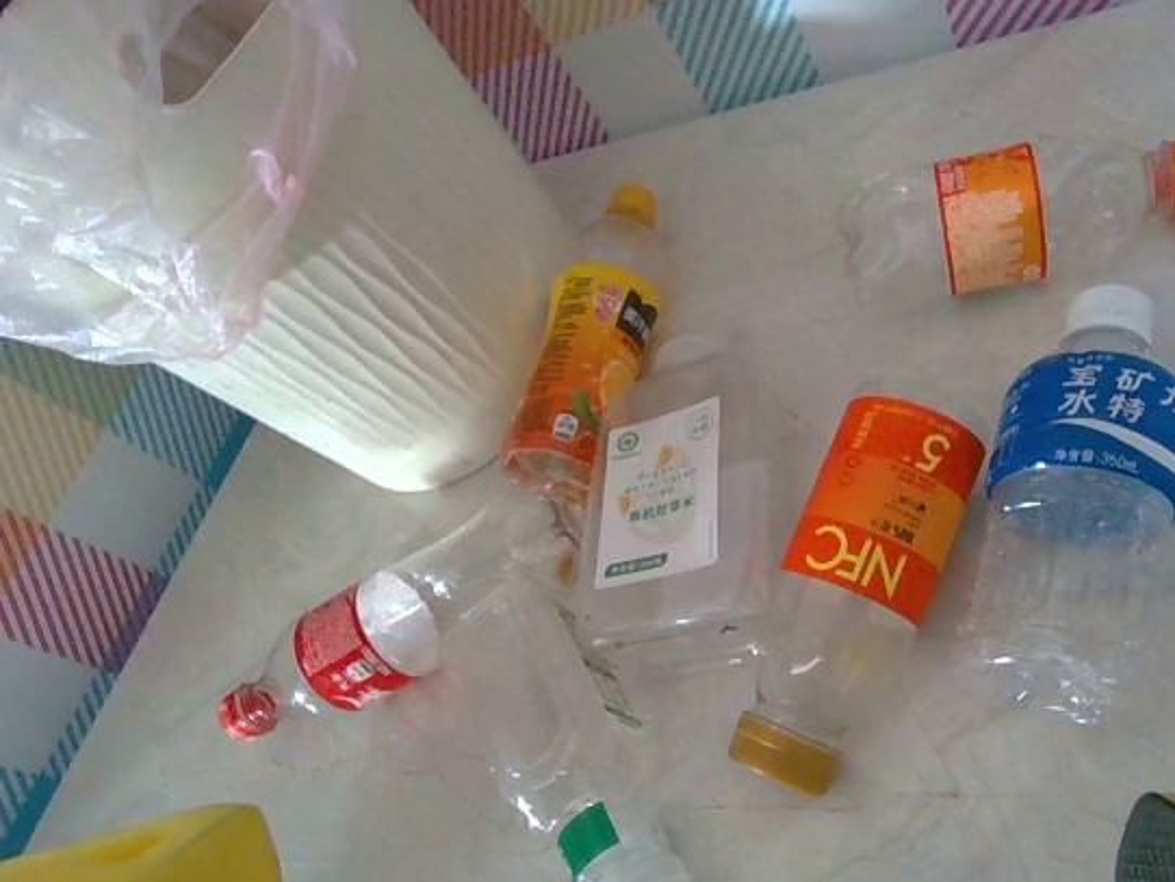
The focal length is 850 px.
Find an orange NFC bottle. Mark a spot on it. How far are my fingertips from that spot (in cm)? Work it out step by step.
Where the fingertips would meet: at (697, 844), depth ≈ 9.3 cm
Orange NFC bottle: at (889, 499), depth ≈ 31.2 cm
Forward = object depth − fingertip depth = 31.2 − 9.3 = 21.9 cm
Right of the fingertips ≈ 7.4 cm
Down from the fingertips ≈ -4.4 cm
Distance = √(forward² + right² + down²) = √(21.9² + 7.4² + (-4.4)²) = 23.5 cm
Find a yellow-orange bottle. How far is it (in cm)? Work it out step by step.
Location: (610, 297)
Edges: (547, 324), (641, 356)
Size in pixels = √((641 − 547)² + (356 − 324)²) = 99 px
Actual size ≈ 5.4 cm
Depth = focal length × actual size / size in pixels = 850 × 5.4 / 99 = 46.4 cm
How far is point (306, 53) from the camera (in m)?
0.342
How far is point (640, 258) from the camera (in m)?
0.496
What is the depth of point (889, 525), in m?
0.310
